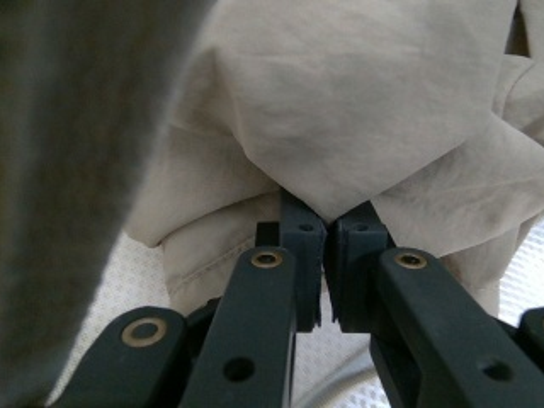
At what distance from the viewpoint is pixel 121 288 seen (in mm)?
131

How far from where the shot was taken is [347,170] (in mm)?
94

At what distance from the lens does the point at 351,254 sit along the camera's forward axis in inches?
3.21

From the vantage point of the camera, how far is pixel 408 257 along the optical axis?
0.242ft

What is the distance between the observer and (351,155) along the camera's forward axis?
0.308 ft

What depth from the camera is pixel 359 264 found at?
0.082m

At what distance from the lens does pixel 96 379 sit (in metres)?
0.050

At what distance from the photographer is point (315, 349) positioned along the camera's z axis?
0.131 metres
